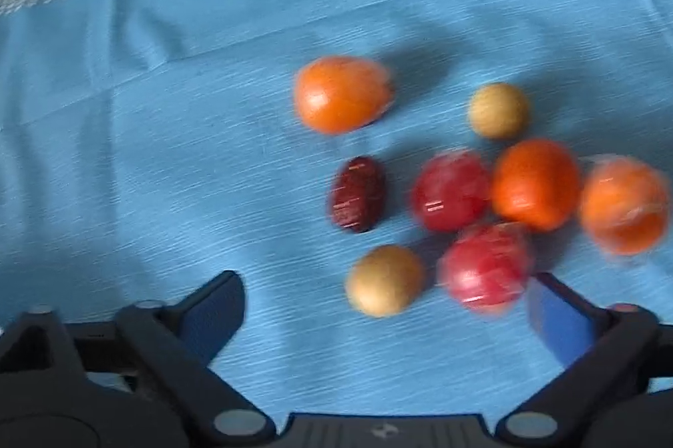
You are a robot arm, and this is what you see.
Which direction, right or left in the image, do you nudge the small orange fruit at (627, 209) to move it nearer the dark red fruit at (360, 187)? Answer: left
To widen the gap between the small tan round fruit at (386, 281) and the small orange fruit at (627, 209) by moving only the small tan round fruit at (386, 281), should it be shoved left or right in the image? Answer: left
